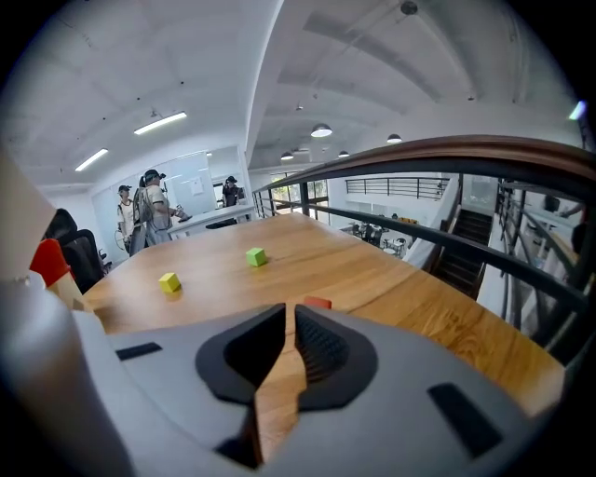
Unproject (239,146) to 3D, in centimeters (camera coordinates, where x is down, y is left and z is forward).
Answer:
(-253.4, 139.5, 339.6)

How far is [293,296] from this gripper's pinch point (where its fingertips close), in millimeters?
102

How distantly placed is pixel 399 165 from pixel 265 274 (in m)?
0.43

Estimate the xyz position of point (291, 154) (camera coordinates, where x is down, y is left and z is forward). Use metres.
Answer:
(-3.457, -0.081, 5.317)

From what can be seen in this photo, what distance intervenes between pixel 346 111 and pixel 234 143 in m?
3.53

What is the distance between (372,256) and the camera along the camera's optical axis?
0.871 feet

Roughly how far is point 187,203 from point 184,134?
193.8 centimetres

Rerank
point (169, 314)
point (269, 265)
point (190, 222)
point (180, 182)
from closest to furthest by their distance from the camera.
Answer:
1. point (169, 314)
2. point (269, 265)
3. point (190, 222)
4. point (180, 182)

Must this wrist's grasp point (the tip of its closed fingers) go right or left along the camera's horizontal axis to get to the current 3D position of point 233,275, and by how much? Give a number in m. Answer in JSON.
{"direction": "left", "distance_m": 0.112}

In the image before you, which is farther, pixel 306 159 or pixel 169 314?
pixel 306 159

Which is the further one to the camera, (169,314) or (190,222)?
(190,222)

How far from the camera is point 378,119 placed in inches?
139.77

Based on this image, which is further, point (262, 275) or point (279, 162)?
point (279, 162)

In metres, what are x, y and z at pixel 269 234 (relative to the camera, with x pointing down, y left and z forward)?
(-0.012, 0.073, 0.495)

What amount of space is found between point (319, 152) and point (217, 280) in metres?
6.84

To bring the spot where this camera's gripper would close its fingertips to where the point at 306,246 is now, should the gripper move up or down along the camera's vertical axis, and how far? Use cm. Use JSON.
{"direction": "up", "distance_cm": 3.0}

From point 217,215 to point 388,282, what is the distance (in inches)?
60.77

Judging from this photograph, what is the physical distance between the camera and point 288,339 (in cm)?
13.6

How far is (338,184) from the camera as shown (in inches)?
264.11

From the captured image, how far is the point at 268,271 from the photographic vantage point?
0.901 ft

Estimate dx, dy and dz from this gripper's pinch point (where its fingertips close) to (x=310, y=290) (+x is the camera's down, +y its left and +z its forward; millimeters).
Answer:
(29, -39, 103)

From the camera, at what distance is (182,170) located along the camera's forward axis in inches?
119.58

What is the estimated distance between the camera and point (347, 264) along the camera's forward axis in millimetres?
258

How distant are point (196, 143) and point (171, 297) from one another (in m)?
4.46

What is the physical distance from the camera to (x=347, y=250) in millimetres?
309

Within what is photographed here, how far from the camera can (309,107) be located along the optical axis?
3159 millimetres

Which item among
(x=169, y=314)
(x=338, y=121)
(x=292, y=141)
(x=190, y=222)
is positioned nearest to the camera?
(x=169, y=314)
